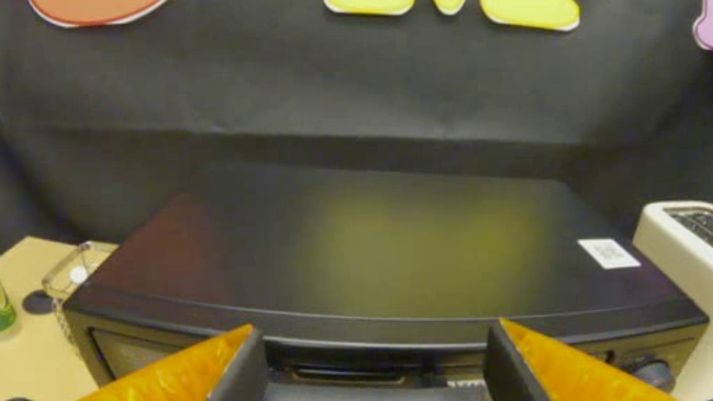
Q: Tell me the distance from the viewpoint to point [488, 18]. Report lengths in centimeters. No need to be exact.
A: 52 cm
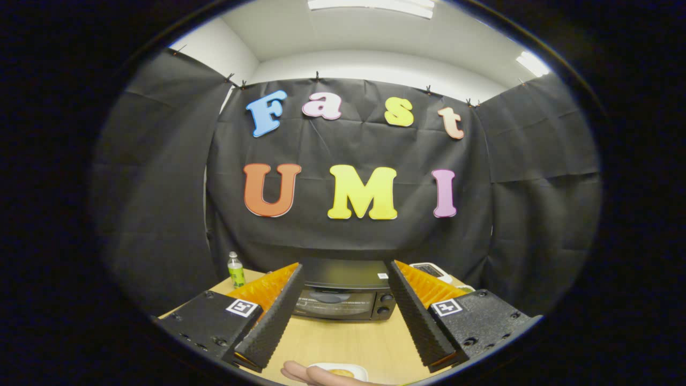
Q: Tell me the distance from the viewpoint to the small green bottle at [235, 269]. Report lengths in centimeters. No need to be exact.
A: 50 cm
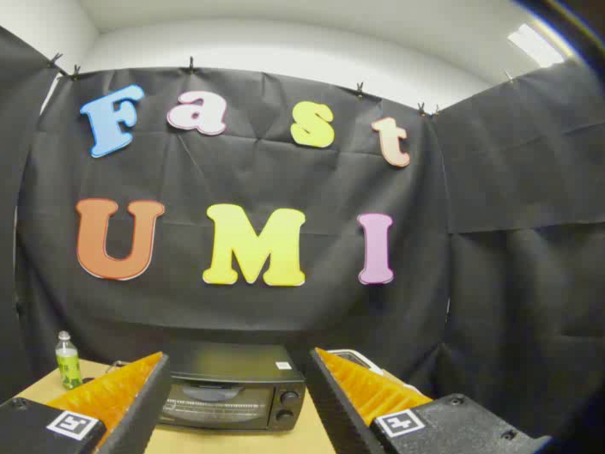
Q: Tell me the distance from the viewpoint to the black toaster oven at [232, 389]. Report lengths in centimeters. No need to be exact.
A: 43 cm
